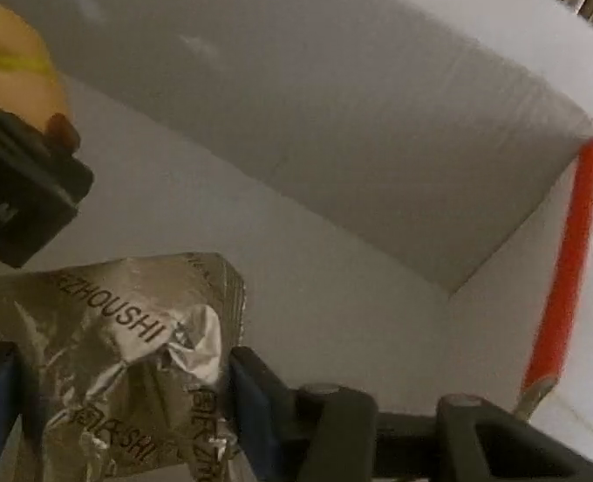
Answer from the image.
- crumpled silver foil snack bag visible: yes
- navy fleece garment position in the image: can't see any navy fleece garment
